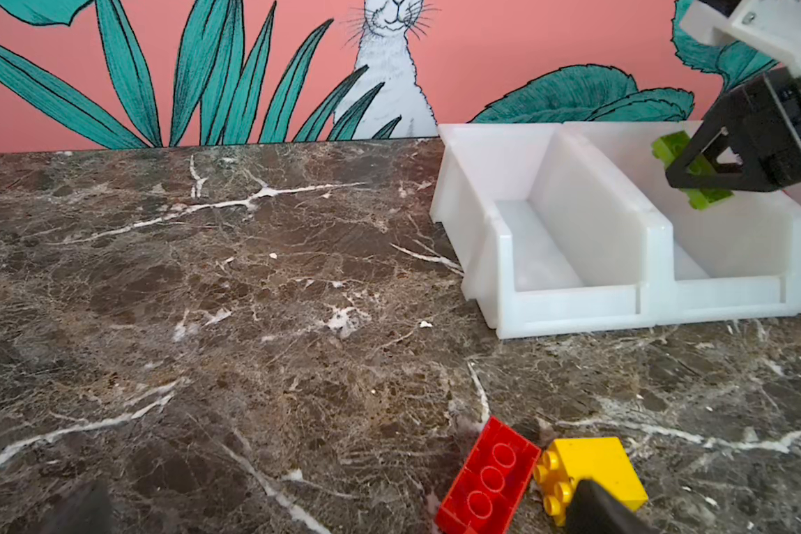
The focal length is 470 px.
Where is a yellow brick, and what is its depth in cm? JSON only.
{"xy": [577, 459], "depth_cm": 25.6}
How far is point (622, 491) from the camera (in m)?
0.244
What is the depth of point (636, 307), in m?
0.340
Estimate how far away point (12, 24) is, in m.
0.440
